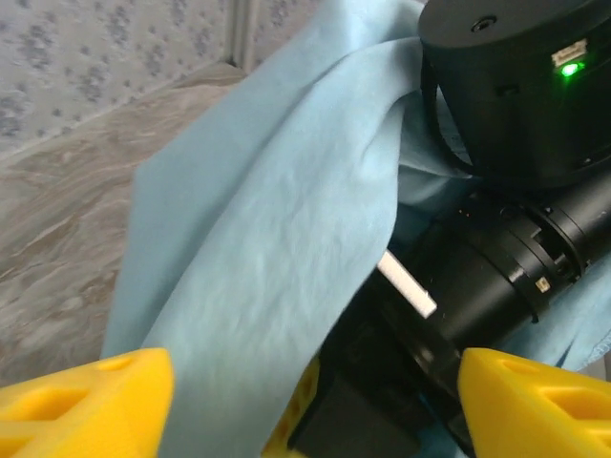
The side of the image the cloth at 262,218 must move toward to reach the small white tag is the right.
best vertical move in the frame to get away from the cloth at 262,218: down
